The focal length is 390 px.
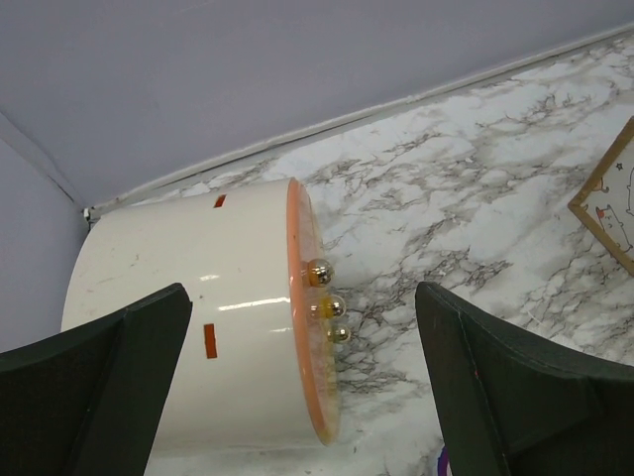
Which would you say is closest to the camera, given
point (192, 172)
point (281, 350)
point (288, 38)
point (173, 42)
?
point (281, 350)

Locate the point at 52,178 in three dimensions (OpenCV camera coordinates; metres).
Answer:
(-0.422, -0.101, 0.604)

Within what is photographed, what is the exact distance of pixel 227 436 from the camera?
273mm

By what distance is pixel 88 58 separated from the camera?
49.5 cm

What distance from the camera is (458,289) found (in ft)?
1.645

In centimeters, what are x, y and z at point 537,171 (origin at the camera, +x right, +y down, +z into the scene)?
(32.7, -10.9, 58.1)

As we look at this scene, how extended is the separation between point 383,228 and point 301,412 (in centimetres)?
35.1

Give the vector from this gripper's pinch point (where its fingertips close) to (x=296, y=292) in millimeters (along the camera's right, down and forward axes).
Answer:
(-8, 13, 105)

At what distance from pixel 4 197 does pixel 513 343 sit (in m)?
0.603

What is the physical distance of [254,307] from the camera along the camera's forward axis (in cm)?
25.1

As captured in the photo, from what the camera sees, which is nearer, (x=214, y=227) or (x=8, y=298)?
(x=214, y=227)

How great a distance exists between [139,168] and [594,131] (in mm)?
742

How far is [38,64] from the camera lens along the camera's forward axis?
0.483 metres

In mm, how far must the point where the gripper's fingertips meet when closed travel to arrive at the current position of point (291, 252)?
117

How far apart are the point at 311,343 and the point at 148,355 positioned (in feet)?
0.525

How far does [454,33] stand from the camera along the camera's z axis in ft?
2.100

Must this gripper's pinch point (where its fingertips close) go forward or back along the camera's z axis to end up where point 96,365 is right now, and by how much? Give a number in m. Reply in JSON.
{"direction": "back", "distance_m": 0.059}

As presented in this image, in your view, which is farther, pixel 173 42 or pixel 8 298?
pixel 173 42

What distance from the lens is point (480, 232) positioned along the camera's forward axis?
1.772 ft

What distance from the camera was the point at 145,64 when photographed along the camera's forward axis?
20.61 inches

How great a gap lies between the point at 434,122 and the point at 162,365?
63.7cm

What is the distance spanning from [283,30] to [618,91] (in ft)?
1.844

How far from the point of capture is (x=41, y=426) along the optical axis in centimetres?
7.3

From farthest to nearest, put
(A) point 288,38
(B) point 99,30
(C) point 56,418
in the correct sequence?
(A) point 288,38 → (B) point 99,30 → (C) point 56,418

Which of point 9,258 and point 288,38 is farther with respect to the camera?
point 288,38

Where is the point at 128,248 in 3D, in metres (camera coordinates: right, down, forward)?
(-0.142, 0.004, 0.286)

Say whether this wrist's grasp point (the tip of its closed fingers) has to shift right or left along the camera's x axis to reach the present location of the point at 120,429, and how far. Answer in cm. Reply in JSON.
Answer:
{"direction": "left", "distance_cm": 4.5}
